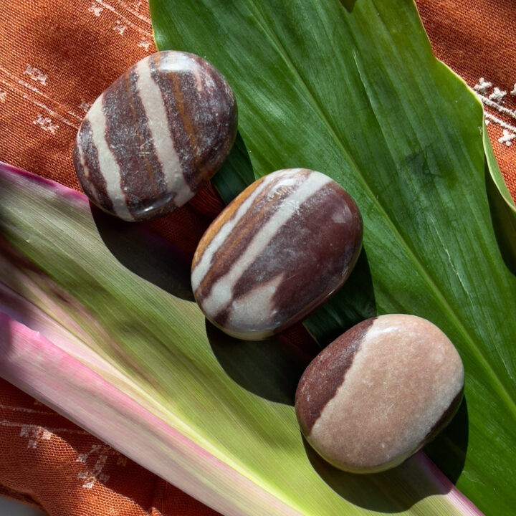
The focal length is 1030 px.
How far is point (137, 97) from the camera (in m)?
0.340
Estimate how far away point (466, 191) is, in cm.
34.4
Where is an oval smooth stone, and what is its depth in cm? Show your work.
Location: (276, 253)
Edges: (208, 319), (342, 188)
Span in pixels = sqrt((342 - 208)^2 + (319 - 188)^2) = 187 px
Actual span ≈ 6.0 cm
Distance = focal length * actual span / span in pixels = 1030 * 6.0 / 187 = 33.0 cm
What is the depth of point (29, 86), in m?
0.374
